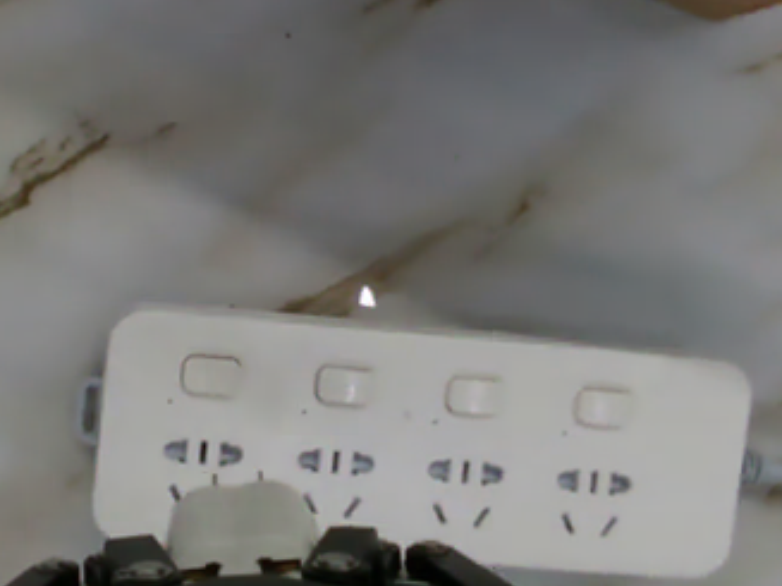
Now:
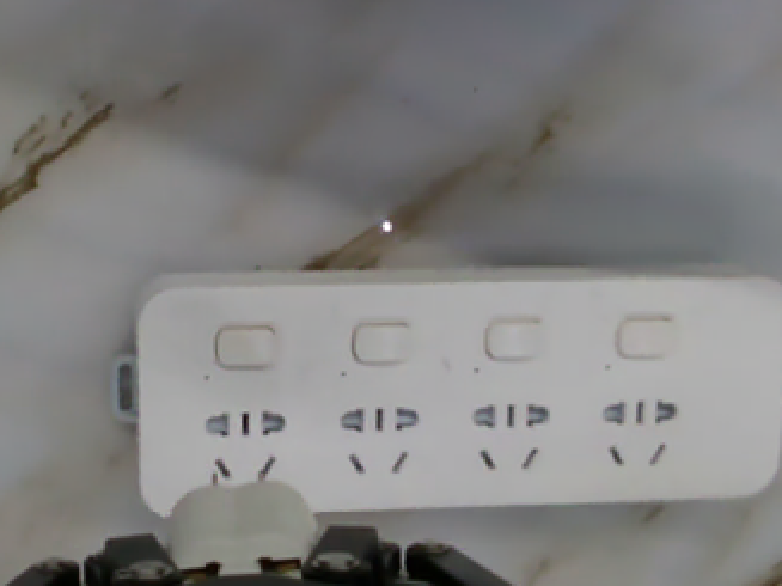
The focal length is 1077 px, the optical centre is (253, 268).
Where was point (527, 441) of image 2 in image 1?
[480, 499]
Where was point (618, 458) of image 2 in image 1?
[569, 526]
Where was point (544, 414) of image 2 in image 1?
[498, 474]
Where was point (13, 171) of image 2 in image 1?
[7, 187]
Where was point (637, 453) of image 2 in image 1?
[588, 523]
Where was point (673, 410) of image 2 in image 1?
[626, 483]
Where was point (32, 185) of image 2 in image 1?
[24, 203]
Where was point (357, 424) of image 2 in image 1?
[313, 464]
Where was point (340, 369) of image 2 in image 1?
[301, 407]
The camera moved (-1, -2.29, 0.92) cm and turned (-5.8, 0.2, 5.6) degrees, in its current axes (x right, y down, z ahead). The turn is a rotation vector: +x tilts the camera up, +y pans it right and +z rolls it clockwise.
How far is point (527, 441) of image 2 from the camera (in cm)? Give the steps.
Same point in image 1: (480, 499)
Lens distortion: small
Without the rotation = (480, 499) rotated by (5.8, -0.2, -5.6) degrees = (488, 365)
Parallax in y = 365 − 441 = -76 px
Pixels from centre = 365 − 268 = 97 px
Depth = (focal length × move down − pixels from centre × move ahead) ÷ parallax = (1077 × (-2.29) − 97 × 0.92) ÷ (-76) = (-2466.33 − 89.24) ÷ (-76) = -2555.57 ÷ (-76) = 33.6 cm
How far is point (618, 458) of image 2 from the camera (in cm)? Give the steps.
Same point in image 1: (569, 526)
Lens distortion: small
Without the rotation = (569, 526) rotated by (5.8, -0.2, -5.6) degrees = (577, 382)
Parallax in y = 382 − 458 = -76 px
Pixels from centre = 382 − 268 = 114 px
Depth = (focal length × move down − pixels from centre × move ahead) ÷ parallax = (1077 × (-2.29) − 114 × 0.92) ÷ (-76) = (-2466.33 − 104.88) ÷ (-76) = -2571.21 ÷ (-76) = 33.8 cm
